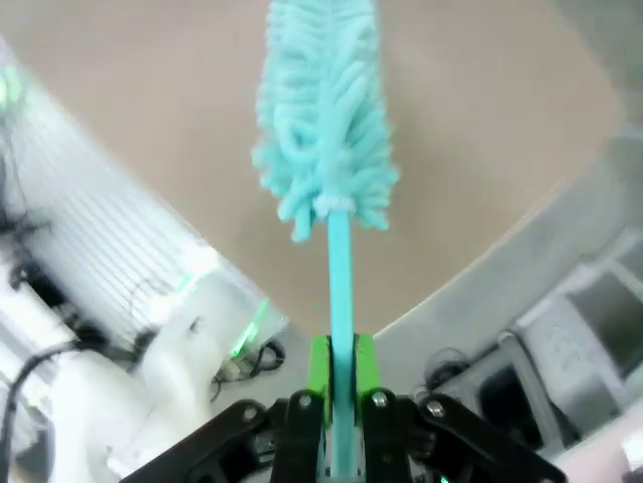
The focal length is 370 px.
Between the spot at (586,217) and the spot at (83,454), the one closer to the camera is the spot at (83,454).
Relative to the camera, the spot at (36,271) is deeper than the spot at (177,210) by 24.7 cm.
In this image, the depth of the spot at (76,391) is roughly 34.0 cm.
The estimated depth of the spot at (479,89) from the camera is 35.6 cm.
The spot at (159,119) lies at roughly 46.2 cm from the camera.
